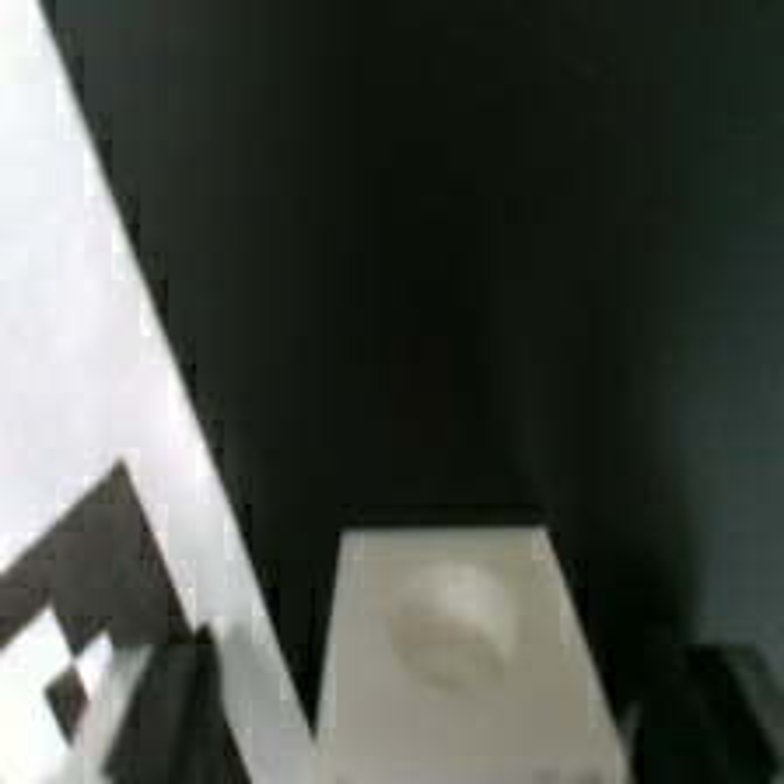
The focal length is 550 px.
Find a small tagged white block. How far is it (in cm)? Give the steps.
Position in the image: (414, 705)
Endpoints: (327, 656), (589, 656)
Span in pixels = 589 - 327 = 262 px
Actual span ≈ 3.0 cm
Distance from the camera = focal length * actual span / span in pixels = 550 * 3.0 / 262 = 6.3 cm
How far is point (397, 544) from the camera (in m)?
0.080
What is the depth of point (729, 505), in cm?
8.2
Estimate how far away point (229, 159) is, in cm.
7.5
